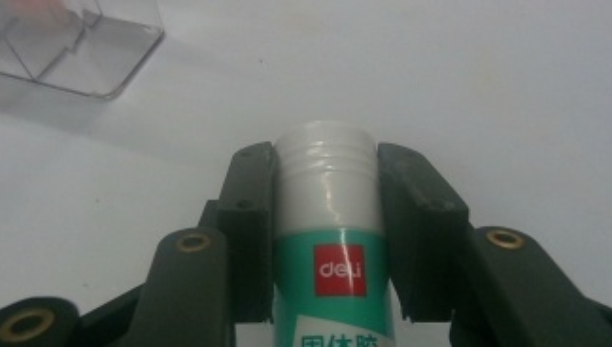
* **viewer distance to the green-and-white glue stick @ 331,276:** 83 millimeters
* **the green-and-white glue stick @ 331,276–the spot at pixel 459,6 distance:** 225 millimeters
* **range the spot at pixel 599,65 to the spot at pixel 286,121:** 173 millimeters
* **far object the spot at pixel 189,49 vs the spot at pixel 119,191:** the spot at pixel 189,49
